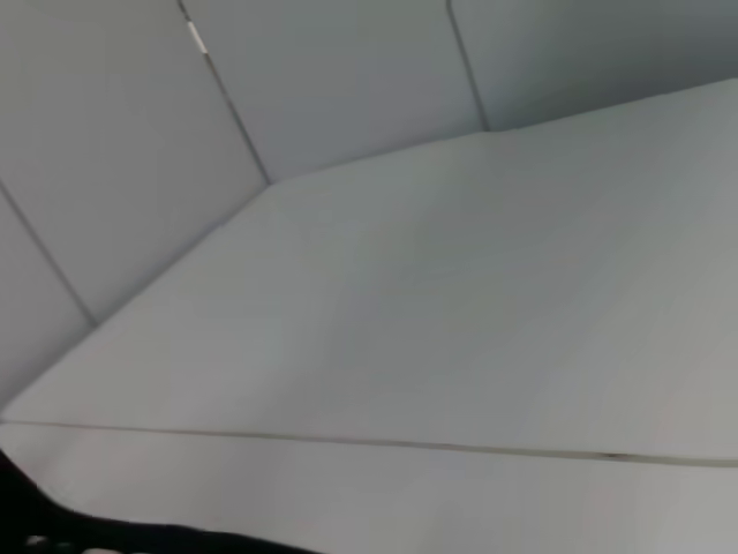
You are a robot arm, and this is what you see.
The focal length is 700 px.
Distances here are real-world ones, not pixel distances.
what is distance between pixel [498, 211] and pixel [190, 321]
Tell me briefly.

The distance of pixel [498, 211] from pixel [190, 321] is about 37.6 cm.

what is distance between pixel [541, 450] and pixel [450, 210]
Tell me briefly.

The distance of pixel [541, 450] from pixel [450, 210] is about 42.5 cm.

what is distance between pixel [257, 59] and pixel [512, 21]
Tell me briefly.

The distance of pixel [257, 59] from pixel [512, 21] is about 40.2 cm.

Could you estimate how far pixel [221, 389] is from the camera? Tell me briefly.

The range from the camera to pixel [221, 389] is 64.3 cm.

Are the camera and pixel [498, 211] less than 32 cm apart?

No

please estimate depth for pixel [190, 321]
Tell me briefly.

The distance between the lens and pixel [190, 321] is 82.2 cm.

